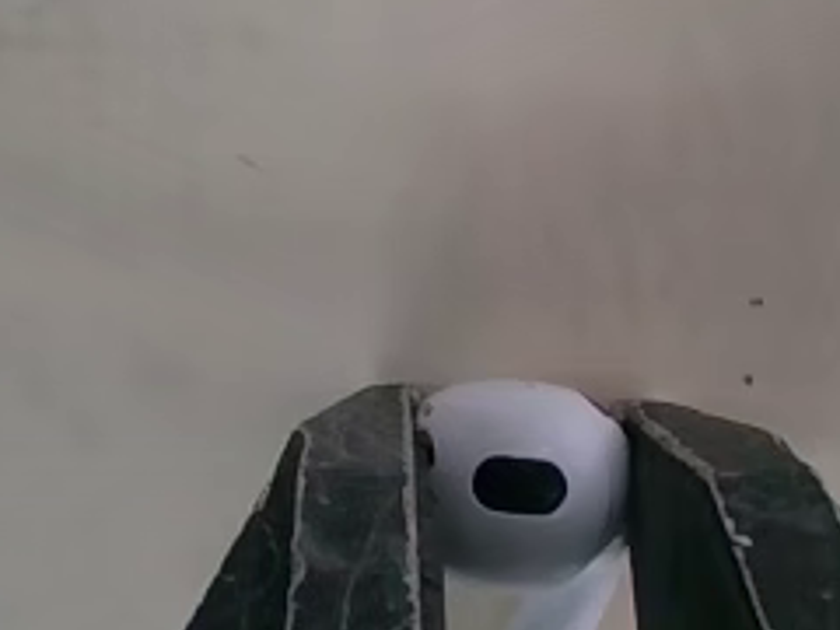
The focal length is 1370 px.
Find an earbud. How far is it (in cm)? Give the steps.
Pixel: (526, 460)
Endpoints: (468, 577), (625, 557)
Size in pixels = √((625 - 468)² + (577 - 557)²) = 158 px
Physical size ≈ 1.2 cm
Distance from the camera = focal length · physical size / size in pixels = 1370 · 1.2 / 158 = 10.4 cm
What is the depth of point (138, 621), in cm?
10.9
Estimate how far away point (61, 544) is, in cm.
10.8
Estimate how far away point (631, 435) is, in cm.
10.3
